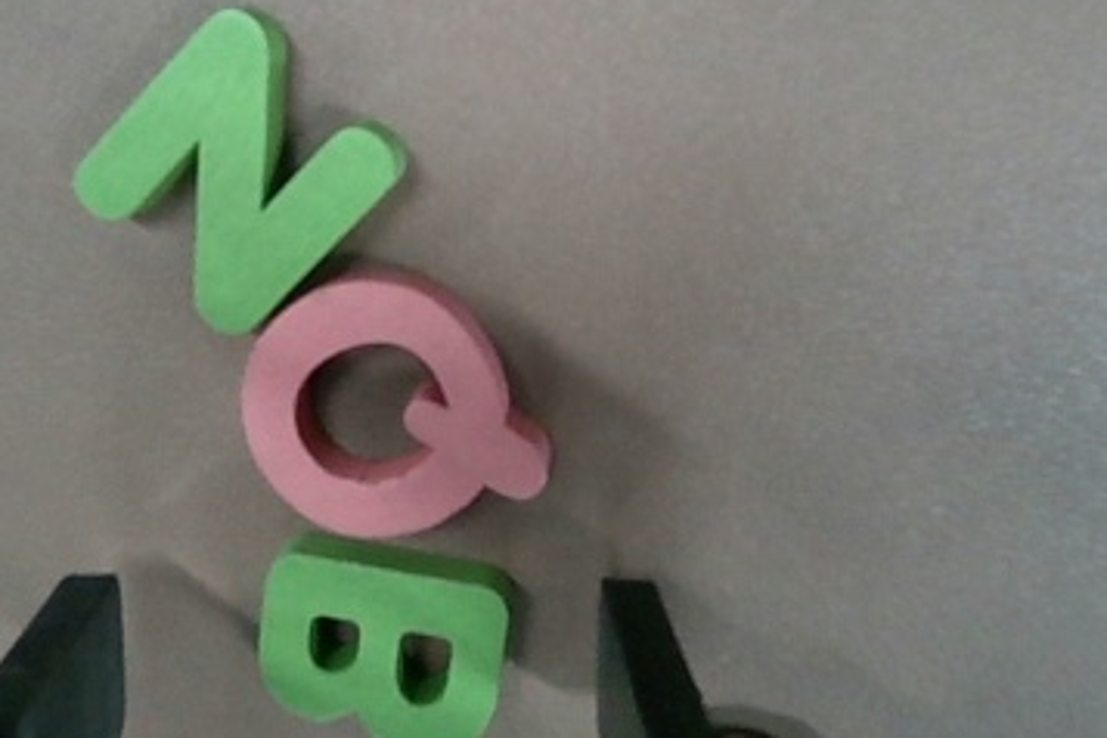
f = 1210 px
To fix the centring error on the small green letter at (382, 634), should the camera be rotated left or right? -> Left.
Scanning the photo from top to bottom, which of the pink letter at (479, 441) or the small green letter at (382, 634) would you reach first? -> The pink letter.
